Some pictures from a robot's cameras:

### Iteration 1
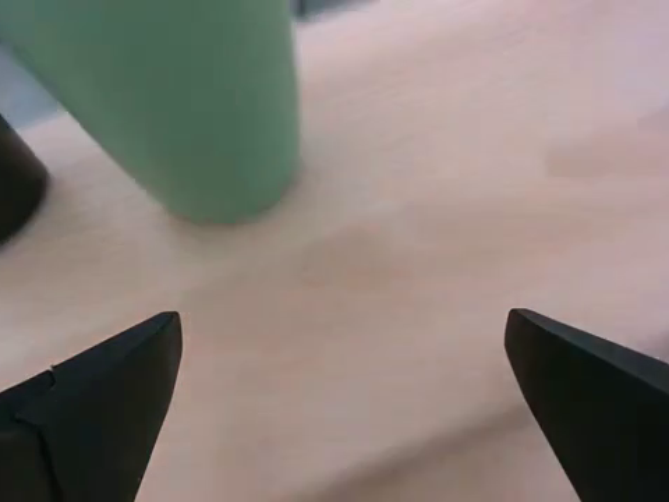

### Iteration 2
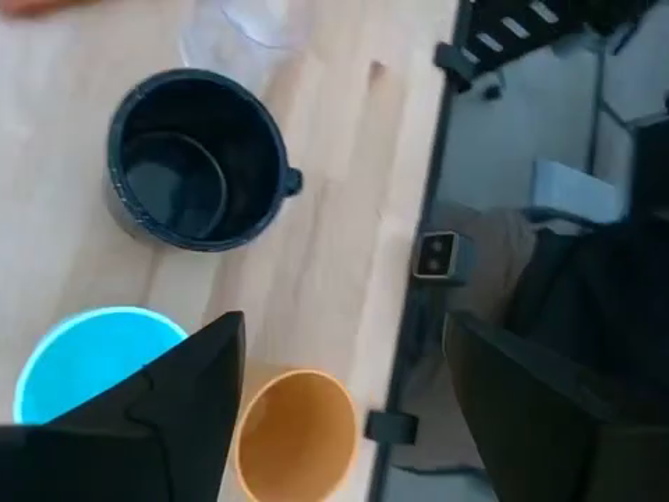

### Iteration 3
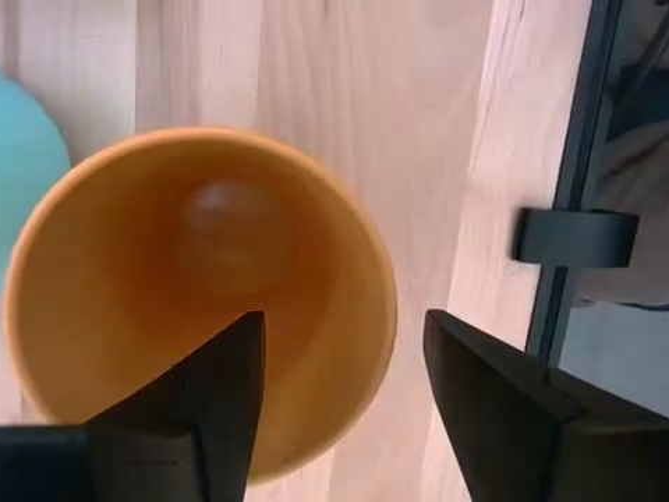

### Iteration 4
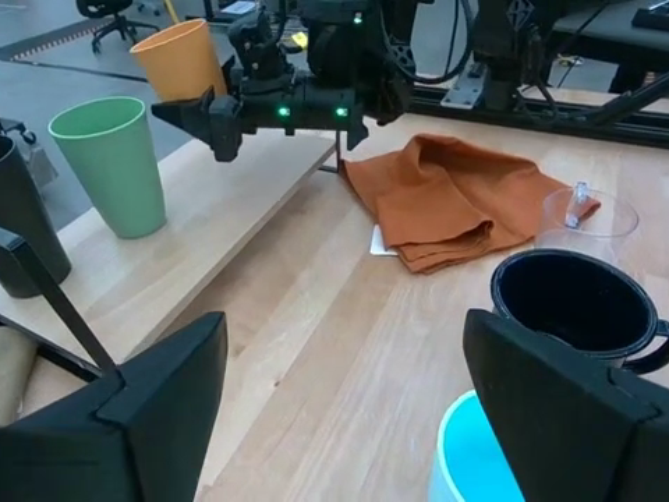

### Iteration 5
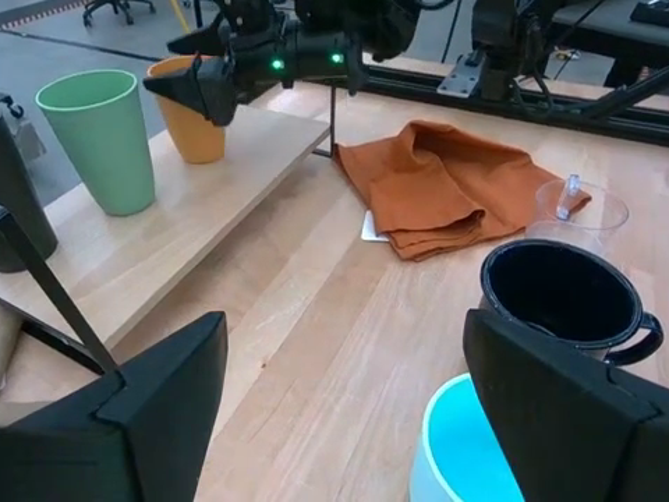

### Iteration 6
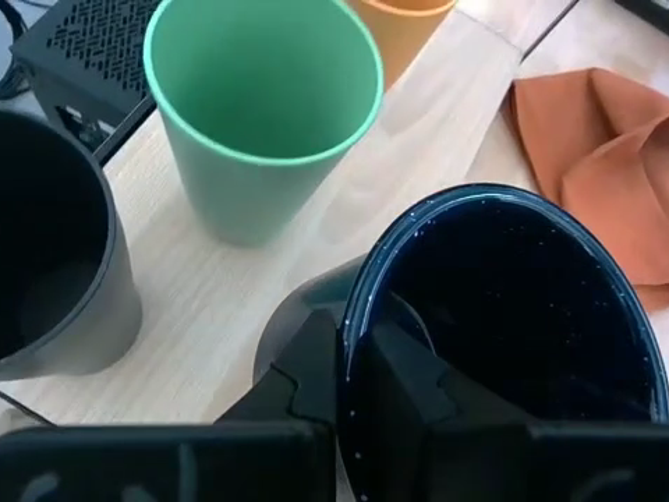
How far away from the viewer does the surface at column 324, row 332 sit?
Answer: approx. 9.1 cm
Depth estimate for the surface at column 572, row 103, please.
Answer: approx. 42.7 cm
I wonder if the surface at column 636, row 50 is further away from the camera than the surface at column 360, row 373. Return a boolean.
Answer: true
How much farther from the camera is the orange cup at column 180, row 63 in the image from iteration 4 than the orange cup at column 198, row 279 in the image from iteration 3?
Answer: 24.8 cm
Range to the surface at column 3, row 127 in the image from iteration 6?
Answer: approx. 11.8 cm
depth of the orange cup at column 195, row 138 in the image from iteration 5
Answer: approx. 49.6 cm
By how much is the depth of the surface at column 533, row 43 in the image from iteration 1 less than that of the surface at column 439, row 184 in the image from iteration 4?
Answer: 38.5 cm
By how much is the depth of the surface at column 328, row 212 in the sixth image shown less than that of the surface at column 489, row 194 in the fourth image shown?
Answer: 28.2 cm
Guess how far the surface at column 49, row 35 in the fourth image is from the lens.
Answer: approx. 416.2 cm
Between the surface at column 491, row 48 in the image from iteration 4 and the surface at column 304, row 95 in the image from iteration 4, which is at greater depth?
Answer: the surface at column 491, row 48 in the image from iteration 4
